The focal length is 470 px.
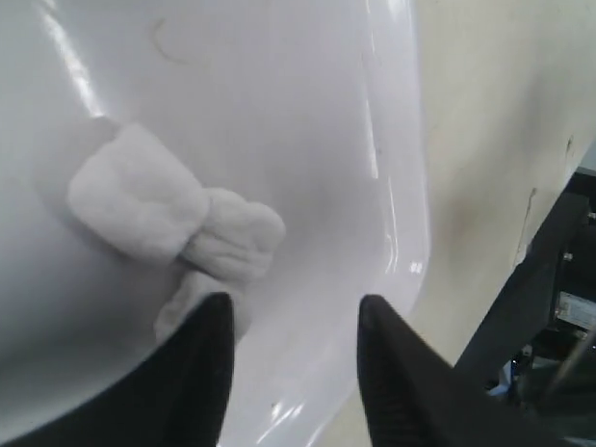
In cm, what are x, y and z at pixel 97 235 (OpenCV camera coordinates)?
(-4.5, 0.3, 10.8)

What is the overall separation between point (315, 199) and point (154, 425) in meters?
0.110

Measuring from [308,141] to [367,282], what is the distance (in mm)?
79

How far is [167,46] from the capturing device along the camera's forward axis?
0.109m

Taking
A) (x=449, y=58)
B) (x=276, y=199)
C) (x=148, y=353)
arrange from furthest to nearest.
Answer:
(x=449, y=58) → (x=276, y=199) → (x=148, y=353)

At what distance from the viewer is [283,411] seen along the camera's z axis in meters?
0.184

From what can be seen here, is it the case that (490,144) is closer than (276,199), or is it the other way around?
(276,199)

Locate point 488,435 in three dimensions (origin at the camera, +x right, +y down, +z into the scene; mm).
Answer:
(25, 28, 65)

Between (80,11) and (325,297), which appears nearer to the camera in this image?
(80,11)

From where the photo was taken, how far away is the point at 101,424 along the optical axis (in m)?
0.066

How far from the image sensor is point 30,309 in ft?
0.331

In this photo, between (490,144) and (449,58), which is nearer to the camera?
(449,58)

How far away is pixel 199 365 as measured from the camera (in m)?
0.086

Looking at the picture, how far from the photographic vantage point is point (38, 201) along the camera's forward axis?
9.6 cm

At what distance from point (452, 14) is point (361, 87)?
0.269ft

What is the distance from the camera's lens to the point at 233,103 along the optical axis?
127 mm

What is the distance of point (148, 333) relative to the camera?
12.5 centimetres

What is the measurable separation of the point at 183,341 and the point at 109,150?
4.5 centimetres

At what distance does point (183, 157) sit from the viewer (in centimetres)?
12.0

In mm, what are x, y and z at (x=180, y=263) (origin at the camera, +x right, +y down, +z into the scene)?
(-31, 11, 128)

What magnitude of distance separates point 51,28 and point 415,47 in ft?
0.492

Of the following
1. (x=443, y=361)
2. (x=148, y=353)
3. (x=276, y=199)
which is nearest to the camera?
(x=443, y=361)

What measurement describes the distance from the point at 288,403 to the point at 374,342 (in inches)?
3.78
